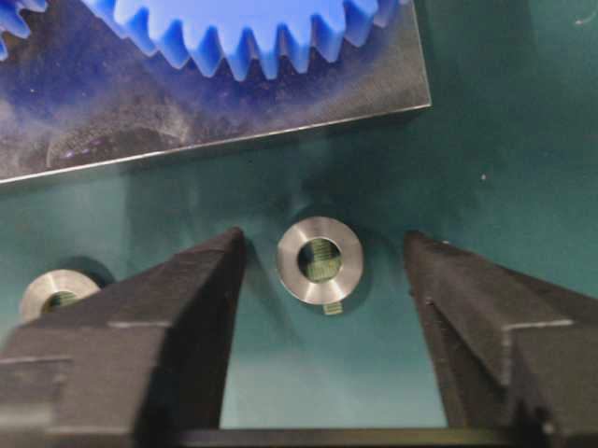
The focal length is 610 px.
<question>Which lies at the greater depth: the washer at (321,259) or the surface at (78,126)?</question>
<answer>The washer at (321,259).</answer>
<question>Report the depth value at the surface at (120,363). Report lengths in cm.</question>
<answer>7.7 cm.</answer>
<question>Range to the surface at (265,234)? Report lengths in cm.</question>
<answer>17.0 cm.</answer>
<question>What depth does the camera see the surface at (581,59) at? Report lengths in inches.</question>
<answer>6.7 in.</answer>
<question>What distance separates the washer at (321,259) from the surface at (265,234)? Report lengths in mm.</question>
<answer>17 mm.</answer>
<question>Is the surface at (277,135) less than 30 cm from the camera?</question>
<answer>Yep.</answer>
